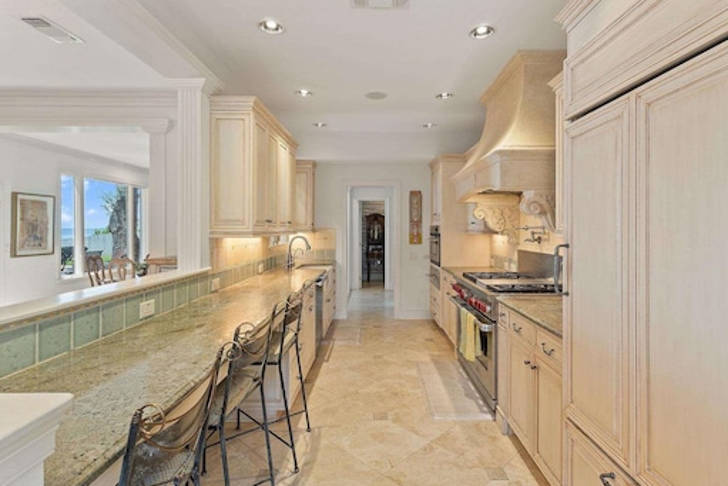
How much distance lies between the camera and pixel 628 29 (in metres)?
1.18

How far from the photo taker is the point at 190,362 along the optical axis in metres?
1.63

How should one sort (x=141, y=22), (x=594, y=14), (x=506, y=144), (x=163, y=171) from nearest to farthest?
(x=594, y=14), (x=141, y=22), (x=506, y=144), (x=163, y=171)

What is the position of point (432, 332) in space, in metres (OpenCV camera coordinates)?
(0.93, 1.19, 5.17)

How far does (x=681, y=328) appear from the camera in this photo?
3.37 feet

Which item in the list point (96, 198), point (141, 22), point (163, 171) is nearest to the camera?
point (141, 22)

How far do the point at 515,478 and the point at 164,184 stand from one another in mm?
3401

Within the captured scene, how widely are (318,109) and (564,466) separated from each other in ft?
12.4

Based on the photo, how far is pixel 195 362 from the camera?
5.34 feet

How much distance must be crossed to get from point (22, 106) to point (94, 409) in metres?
3.76

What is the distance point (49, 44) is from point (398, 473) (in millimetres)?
3609

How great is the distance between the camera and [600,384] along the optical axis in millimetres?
1408

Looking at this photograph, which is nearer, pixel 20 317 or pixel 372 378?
pixel 20 317

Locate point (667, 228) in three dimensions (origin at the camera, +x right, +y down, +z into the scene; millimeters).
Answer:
(880, -42, 1066)

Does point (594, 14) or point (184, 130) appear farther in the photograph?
point (184, 130)

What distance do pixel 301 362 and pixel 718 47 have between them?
10.3ft

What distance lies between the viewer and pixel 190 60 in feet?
8.46

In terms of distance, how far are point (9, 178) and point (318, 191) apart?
398cm

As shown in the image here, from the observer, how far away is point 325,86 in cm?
347

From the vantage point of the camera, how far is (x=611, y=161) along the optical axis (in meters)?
1.31

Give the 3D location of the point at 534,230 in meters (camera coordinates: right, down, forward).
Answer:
(1.57, -0.12, 3.44)

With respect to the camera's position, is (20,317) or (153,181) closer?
(20,317)

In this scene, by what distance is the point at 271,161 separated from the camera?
3772 millimetres
